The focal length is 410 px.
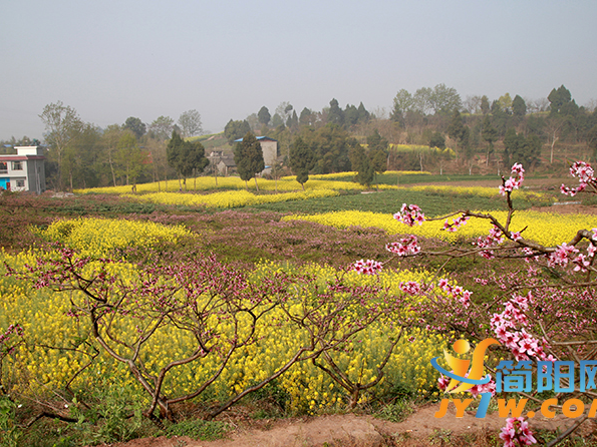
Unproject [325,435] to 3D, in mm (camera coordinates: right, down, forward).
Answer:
(202, 1594, 3095)

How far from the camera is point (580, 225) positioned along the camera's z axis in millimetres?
15288

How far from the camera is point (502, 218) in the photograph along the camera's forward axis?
17529mm

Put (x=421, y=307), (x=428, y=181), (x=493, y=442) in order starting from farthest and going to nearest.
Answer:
(x=428, y=181) > (x=421, y=307) > (x=493, y=442)

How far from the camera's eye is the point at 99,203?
23563mm

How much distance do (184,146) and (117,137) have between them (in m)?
19.8

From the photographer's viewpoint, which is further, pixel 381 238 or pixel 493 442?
pixel 381 238

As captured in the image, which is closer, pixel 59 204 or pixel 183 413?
pixel 183 413

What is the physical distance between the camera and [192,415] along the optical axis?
11.6 feet

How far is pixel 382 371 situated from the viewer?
392 cm

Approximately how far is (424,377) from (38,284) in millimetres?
3621

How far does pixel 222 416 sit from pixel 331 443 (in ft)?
3.54

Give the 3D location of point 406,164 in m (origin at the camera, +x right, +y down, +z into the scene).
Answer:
(15.69, -8.52, 60.18)

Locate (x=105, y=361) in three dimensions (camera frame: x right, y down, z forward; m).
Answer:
(-2.06, 1.47, 4.32)

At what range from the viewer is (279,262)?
32.6ft

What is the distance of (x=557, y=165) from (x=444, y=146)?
18677 mm

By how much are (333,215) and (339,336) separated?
1363 centimetres

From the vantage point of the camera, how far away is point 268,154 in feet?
223

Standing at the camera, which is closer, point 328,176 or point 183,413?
point 183,413

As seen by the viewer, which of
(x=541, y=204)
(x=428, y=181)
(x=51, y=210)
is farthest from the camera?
(x=428, y=181)

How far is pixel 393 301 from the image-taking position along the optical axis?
4.66 metres

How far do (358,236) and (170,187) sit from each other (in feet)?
104

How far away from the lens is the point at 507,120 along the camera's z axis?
80892 millimetres
